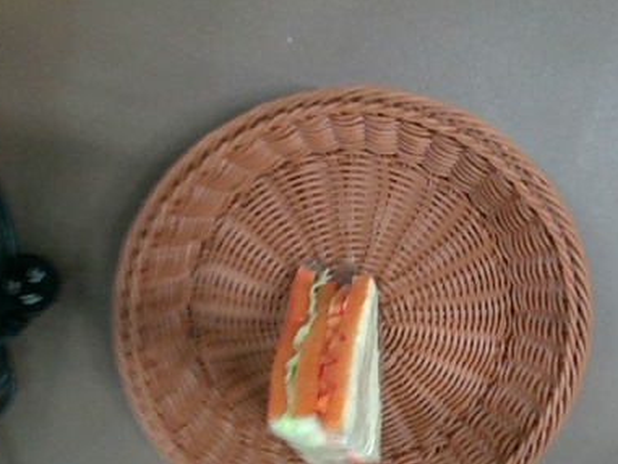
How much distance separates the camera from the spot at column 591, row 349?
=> 0.43 m
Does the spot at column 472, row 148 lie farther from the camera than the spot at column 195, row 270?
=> no
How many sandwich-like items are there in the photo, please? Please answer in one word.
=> One
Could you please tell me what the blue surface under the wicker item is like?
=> The surface is grey, not blue.
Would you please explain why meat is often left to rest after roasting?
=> Resting lets the juices redistribute, so the meat stays moist when it is sliced.
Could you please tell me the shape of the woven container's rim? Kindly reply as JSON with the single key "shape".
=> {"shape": "round"}
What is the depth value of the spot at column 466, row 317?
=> 0.41 m
